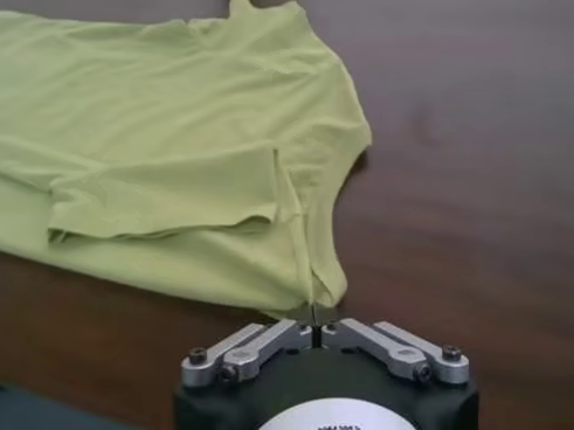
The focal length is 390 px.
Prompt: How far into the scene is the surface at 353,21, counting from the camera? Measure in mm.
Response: The camera is 483 mm from the surface at 353,21.

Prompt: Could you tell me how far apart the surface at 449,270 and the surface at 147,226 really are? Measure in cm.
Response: Close to 22 cm.

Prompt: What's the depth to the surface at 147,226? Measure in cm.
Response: 29 cm from the camera.

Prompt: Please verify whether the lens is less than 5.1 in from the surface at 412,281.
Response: no

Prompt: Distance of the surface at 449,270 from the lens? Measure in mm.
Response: 265 mm.

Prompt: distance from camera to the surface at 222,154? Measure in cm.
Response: 31 cm, roughly.

